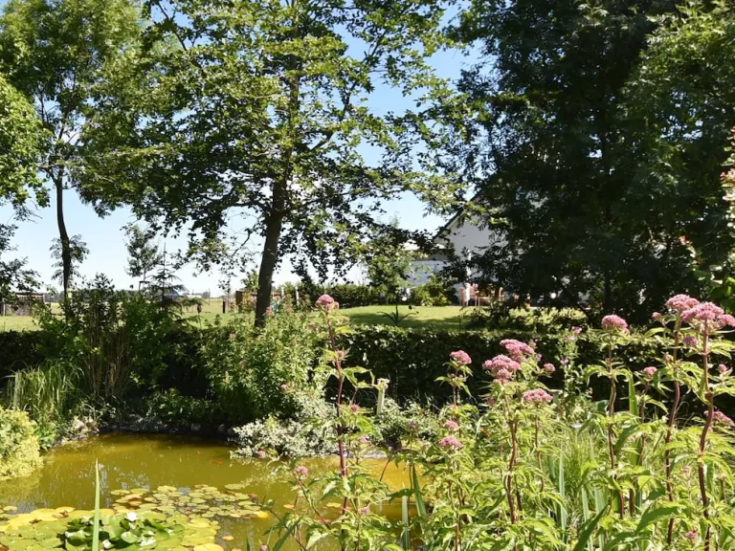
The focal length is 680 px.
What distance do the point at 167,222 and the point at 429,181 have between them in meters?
4.45

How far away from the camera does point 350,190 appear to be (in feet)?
37.8

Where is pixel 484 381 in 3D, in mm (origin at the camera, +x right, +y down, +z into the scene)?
(1460, 1429, 9550)

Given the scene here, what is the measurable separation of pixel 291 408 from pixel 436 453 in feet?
23.6

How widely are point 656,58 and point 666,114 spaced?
84 cm

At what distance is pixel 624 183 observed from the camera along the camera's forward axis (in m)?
12.9

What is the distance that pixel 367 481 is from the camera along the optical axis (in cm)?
224

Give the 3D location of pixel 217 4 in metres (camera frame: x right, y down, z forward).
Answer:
(-2.50, -4.43, 10.99)

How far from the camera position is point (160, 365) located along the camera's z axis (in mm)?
10384

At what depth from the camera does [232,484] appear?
7.21 m

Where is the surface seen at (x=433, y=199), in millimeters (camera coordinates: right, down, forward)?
(938, -1207, 11490)

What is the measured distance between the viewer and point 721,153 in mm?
10966

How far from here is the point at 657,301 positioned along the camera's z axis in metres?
12.8

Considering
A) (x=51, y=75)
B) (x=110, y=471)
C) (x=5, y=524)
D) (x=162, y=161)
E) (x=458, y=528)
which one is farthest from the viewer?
(x=51, y=75)

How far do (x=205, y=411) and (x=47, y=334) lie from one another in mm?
3140

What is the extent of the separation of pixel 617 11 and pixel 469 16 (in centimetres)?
249

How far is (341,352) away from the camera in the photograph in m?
2.26

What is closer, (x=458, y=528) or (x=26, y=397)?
(x=458, y=528)

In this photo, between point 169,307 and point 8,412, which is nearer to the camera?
point 8,412

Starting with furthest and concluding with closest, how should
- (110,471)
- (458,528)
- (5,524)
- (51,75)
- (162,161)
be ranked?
(51,75)
(162,161)
(110,471)
(5,524)
(458,528)

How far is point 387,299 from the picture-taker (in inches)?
473

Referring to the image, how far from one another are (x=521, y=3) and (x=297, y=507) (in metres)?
12.5

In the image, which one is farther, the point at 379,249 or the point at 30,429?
the point at 379,249
